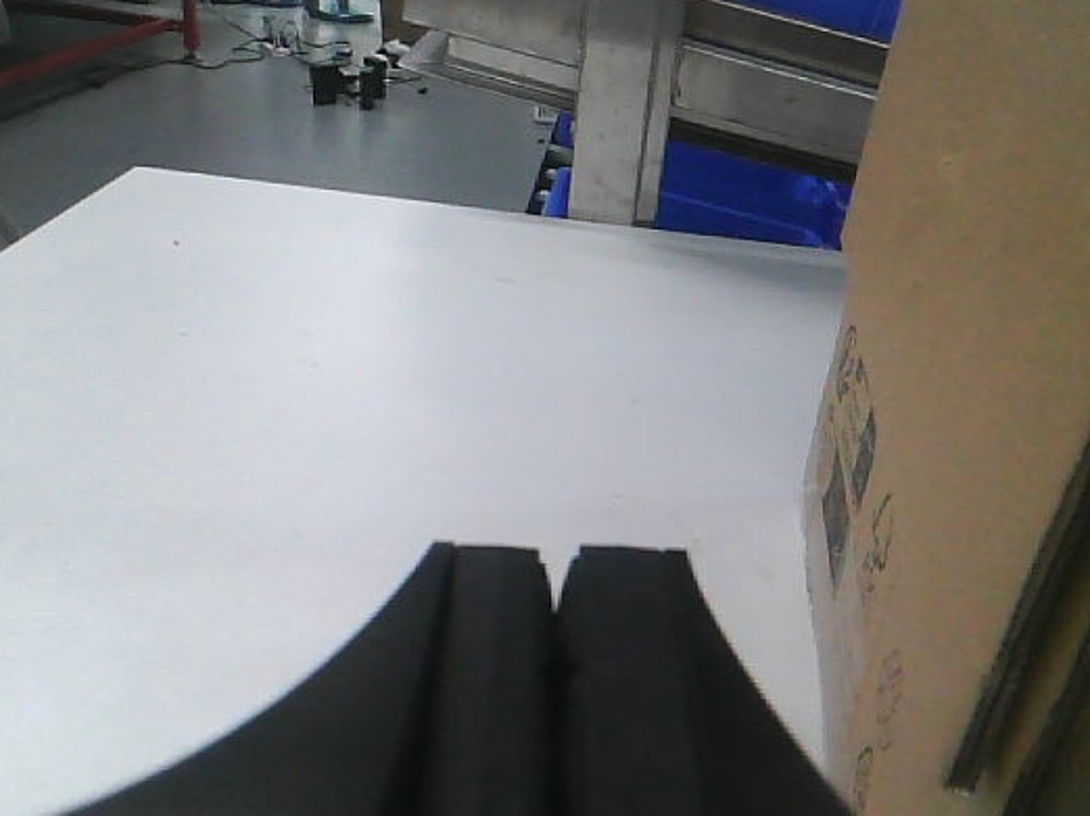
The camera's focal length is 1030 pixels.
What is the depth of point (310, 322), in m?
0.560
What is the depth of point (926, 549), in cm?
22.2
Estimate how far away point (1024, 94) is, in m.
0.188
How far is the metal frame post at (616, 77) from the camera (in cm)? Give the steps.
Actual span ≈ 6.1 cm
Endpoints: (582, 73), (668, 85)
Apparent span = √((668 - 582)² + (85 - 73)²) = 87 px
Distance from the camera = focal length × actual span / apparent span = 1030 × 6.1 / 87 = 72.2 cm
